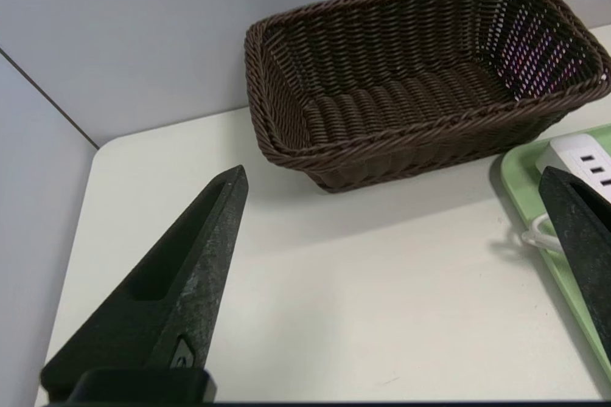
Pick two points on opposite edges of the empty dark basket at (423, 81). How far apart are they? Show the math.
True span ≈ 29.9 cm
Opposite edges: (251, 117), (592, 34)
Span in pixels = √((592 − 251)² + (117 − 34)²) = 351 px
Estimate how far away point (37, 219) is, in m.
0.366
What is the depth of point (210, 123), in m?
0.471
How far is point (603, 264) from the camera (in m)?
0.088
